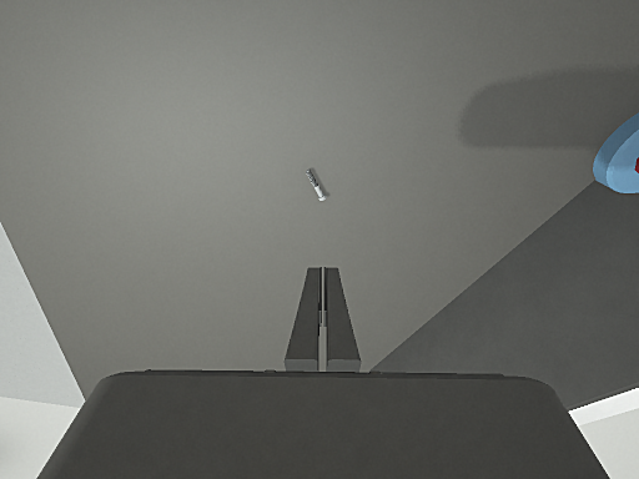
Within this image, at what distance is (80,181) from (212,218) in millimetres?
152

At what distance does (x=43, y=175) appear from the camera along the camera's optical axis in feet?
0.978

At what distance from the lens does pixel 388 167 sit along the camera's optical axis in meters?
0.283

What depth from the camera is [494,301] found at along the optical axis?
0.595 meters

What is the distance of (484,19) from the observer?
0.204 meters

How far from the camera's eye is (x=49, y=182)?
0.304 metres

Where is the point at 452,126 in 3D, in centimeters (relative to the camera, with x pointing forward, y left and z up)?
(25.5, -13.2, 11.2)

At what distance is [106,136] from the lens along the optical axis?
269 mm

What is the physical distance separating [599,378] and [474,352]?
0.224 m

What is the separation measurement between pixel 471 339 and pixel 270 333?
0.483 m

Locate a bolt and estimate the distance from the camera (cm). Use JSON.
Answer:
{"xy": [316, 186], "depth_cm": 29.2}

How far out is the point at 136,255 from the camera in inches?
14.79

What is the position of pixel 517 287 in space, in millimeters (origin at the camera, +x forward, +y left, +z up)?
(556, -429, -104)

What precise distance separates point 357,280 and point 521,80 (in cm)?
29.3

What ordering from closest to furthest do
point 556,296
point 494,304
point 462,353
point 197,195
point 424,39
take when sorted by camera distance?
point 424,39 → point 197,195 → point 556,296 → point 494,304 → point 462,353

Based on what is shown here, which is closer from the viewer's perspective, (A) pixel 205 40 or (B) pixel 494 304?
(A) pixel 205 40

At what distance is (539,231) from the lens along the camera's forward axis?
1.798ft

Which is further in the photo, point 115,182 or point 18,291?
point 18,291
